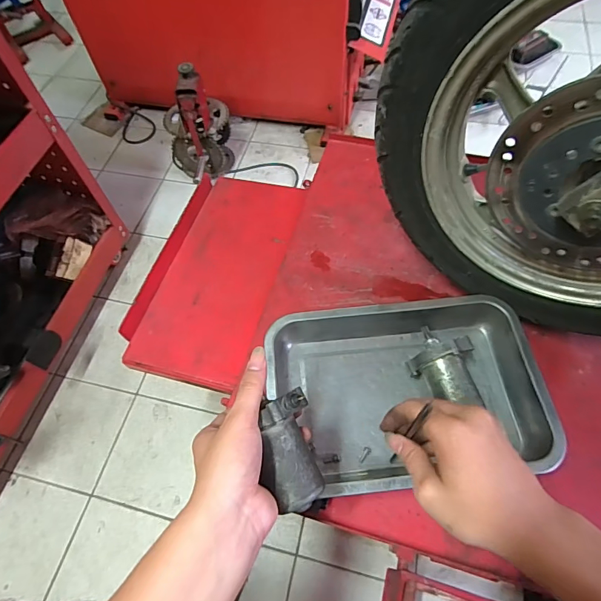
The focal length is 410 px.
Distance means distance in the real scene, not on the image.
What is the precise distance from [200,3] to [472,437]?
136.0 cm

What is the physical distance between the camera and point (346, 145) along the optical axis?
71.1cm

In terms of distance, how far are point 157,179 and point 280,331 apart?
2.836 ft

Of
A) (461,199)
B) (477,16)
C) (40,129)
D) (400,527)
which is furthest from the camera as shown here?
(40,129)

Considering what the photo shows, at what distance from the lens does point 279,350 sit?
1.699ft

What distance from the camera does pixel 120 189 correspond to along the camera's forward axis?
45.74 inches

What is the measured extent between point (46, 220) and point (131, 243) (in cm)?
22.1

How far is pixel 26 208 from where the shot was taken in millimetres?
877

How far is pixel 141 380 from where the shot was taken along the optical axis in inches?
34.55

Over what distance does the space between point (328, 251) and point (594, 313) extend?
340 mm

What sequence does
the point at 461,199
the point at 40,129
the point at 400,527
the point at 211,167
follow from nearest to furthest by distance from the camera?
the point at 400,527 < the point at 461,199 < the point at 40,129 < the point at 211,167

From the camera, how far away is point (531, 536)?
263 mm

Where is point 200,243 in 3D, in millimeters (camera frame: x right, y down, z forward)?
(-155, -89, 638)

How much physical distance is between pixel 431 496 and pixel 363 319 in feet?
0.845

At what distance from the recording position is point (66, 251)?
858 millimetres

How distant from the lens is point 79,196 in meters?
0.930

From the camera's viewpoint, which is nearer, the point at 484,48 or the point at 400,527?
the point at 484,48

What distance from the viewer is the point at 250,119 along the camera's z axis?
1261 millimetres

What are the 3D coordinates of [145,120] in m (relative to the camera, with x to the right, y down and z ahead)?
(-0.489, -0.565, 1.289)

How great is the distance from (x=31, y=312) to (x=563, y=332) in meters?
0.982

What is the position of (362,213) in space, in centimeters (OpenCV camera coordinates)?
(9.9, -13.8, 65.1)

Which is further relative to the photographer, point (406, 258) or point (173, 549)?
point (406, 258)

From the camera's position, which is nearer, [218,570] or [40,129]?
[218,570]
